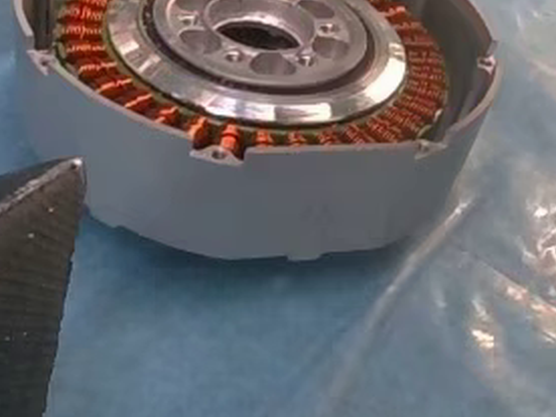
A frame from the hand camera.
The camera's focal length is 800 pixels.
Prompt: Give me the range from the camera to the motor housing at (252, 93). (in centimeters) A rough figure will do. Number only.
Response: 13

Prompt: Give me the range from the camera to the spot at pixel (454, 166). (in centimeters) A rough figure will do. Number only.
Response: 14

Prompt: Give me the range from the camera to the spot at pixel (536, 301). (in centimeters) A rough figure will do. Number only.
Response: 15

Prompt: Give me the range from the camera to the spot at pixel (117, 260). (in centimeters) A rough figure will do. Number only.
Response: 14

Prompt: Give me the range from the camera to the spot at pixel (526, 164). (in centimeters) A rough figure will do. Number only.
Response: 18

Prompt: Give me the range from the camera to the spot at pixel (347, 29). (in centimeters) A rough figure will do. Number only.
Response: 15

